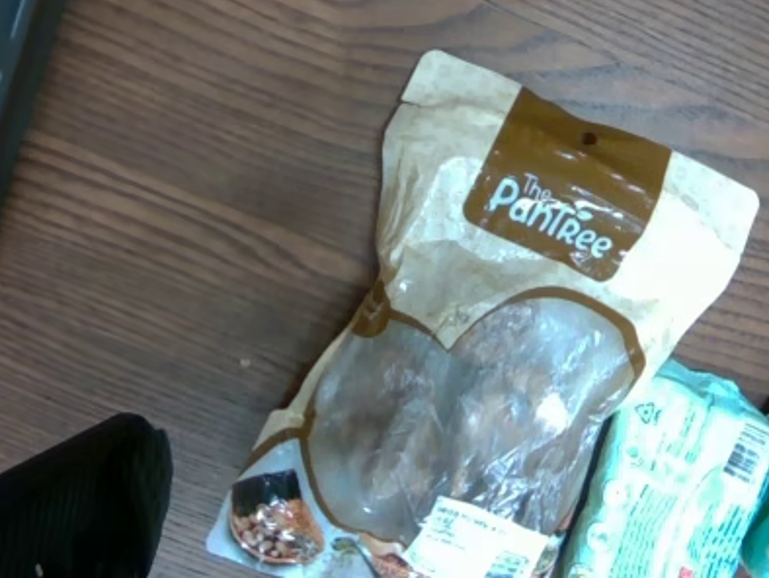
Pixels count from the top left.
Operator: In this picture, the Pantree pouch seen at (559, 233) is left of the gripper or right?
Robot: right
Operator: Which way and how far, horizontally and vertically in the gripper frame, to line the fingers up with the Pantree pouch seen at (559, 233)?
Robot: right 3.6 cm, down 4.0 cm
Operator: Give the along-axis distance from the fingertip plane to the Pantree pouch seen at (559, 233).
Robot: 15.4 cm
